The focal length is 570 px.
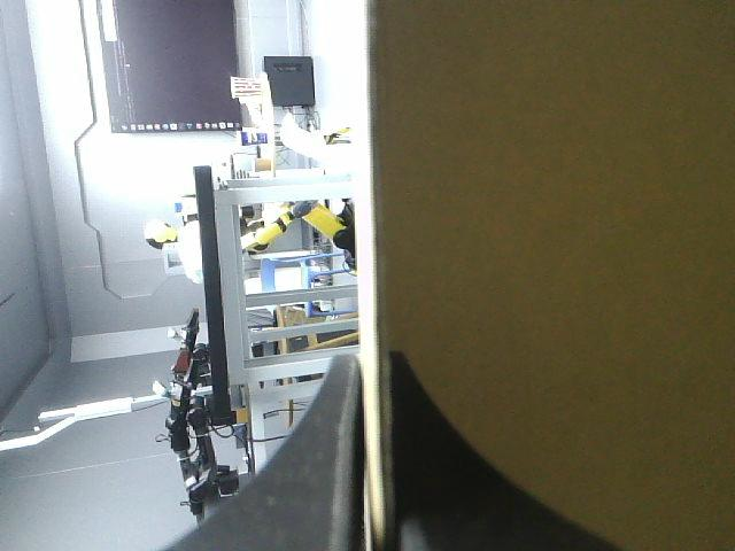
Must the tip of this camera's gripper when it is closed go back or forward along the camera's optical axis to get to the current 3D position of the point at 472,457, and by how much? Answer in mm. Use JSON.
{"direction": "back", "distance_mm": 42}

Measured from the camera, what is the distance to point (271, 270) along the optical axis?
567.8 cm

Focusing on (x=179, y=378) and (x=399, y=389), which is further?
(x=179, y=378)

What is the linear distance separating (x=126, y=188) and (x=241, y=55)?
170.6 cm

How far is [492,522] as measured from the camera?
0.202ft

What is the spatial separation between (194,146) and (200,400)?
3997 mm

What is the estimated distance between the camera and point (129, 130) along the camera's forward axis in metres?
5.322

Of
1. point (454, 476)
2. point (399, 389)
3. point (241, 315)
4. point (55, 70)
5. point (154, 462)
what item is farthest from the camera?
point (55, 70)

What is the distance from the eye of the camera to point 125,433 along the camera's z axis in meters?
4.518

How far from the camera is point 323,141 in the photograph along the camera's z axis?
2579 millimetres

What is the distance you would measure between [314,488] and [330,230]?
4257 millimetres

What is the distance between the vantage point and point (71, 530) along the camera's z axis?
142.09 inches

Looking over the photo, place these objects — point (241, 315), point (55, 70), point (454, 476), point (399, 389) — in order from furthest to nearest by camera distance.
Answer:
1. point (55, 70)
2. point (241, 315)
3. point (399, 389)
4. point (454, 476)

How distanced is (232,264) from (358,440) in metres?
1.818

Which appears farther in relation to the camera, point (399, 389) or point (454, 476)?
point (399, 389)

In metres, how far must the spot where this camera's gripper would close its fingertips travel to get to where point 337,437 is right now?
0.037

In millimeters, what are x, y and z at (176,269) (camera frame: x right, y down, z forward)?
(-1064, 127, 3231)

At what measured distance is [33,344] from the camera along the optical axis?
5058 millimetres

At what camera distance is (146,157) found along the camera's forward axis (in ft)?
17.830

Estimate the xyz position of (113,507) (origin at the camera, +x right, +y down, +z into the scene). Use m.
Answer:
(-1.653, 1.727, 3.787)

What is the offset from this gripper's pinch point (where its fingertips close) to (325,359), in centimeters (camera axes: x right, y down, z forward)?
(-13.5, 36.4, 186.2)

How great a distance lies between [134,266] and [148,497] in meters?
2.374

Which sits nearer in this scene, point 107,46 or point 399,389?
point 399,389

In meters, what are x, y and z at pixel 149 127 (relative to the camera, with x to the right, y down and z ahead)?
(-2.008, -1.119, 5.365)

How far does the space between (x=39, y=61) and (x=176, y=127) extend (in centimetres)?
122.7

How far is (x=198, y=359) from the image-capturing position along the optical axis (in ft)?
6.984

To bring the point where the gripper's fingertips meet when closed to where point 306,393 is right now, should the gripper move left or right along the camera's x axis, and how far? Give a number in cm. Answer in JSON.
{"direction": "left", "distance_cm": 21.1}
